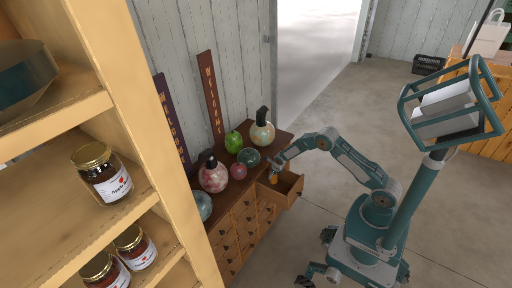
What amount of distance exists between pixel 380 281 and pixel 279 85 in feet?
10.62

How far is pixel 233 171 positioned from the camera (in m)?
1.49

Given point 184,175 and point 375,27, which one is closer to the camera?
point 184,175

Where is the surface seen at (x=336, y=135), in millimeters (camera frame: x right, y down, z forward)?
(370, -39, 1163)

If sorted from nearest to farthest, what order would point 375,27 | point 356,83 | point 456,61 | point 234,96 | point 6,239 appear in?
point 6,239, point 234,96, point 456,61, point 356,83, point 375,27

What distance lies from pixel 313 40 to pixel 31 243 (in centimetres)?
594.6

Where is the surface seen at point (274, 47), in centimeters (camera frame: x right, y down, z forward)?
(14.1, -73.5, 192.7)

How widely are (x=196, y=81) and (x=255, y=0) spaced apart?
28.57 inches

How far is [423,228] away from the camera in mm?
2093

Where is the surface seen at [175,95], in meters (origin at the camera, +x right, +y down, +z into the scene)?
(-0.452, -0.272, 1.421)

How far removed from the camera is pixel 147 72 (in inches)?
18.18

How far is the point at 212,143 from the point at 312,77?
2.95 metres

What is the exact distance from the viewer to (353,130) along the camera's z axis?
10.243 feet

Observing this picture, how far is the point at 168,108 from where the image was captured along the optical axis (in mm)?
1292

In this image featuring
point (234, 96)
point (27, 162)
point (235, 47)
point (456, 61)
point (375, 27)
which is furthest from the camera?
point (375, 27)

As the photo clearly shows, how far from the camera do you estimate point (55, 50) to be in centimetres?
53.6

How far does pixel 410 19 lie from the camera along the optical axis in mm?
4160

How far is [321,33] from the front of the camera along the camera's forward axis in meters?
5.94

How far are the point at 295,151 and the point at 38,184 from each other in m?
1.04

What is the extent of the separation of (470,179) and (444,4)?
291.3 centimetres

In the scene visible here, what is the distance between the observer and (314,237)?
2087 mm

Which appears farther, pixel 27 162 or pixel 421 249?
pixel 421 249

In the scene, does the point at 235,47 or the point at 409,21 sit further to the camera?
the point at 409,21
